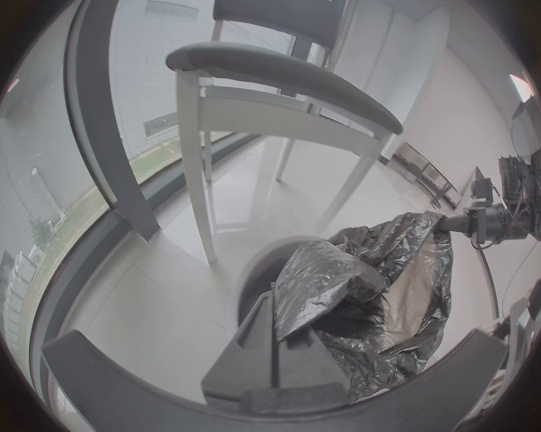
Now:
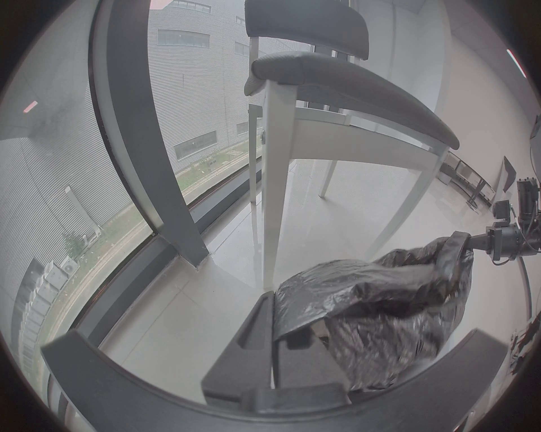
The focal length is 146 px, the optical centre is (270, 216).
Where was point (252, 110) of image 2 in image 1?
[209, 91]
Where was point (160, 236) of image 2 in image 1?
[115, 211]
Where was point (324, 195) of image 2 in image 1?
[280, 179]
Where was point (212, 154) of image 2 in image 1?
[170, 132]
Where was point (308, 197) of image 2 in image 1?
[263, 179]
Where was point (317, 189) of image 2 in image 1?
[274, 172]
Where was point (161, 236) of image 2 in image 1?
[116, 211]
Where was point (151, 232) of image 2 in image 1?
[108, 207]
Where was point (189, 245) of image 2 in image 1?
[140, 218]
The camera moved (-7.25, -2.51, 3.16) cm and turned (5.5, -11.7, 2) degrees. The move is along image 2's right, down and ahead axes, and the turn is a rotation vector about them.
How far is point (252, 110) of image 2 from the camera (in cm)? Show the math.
In image 1: (209, 91)
Lens distortion: too large to triangulate
Estimated depth ≈ 39.0 cm
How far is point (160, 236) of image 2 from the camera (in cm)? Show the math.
In image 1: (115, 211)
Lens distortion: too large to triangulate
Estimated depth ≈ 40.0 cm
